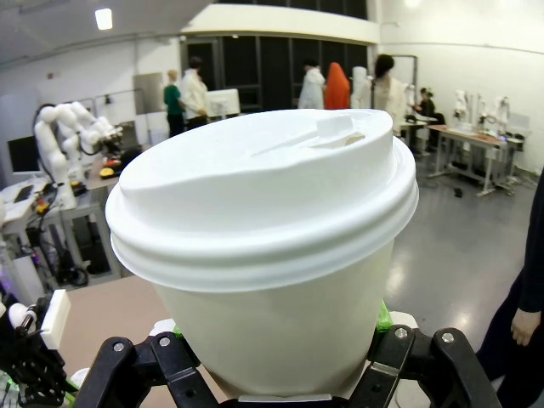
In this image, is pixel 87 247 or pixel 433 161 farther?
pixel 433 161

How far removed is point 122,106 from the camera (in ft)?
17.641

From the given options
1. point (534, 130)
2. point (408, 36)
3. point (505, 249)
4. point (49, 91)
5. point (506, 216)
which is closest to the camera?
point (505, 249)

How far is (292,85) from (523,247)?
218.05 inches

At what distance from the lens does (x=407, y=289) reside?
2.161 meters

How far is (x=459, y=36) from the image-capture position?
475.9 cm

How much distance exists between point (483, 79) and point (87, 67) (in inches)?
301.49

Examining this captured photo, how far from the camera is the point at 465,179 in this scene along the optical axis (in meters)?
4.305

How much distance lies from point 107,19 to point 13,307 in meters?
4.804

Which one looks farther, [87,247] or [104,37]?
[104,37]

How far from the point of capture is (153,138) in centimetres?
558.1

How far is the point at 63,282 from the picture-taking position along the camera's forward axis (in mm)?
2373

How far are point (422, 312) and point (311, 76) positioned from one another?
2.821m

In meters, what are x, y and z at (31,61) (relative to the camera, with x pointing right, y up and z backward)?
(-4.622, 2.881, -4.128)

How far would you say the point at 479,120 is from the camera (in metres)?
3.594

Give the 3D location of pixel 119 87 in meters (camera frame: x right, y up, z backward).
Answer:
(-2.987, 2.431, -5.217)

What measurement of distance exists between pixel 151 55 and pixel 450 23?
6169 millimetres

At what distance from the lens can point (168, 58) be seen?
17.950 feet

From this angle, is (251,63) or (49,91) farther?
(251,63)

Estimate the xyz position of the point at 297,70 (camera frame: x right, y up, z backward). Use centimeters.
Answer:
(55.4, 310.9, -637.3)

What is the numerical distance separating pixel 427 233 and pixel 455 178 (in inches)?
85.28

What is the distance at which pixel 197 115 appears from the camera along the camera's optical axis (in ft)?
13.264

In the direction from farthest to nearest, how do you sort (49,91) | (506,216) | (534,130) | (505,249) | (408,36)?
(408,36)
(49,91)
(534,130)
(506,216)
(505,249)
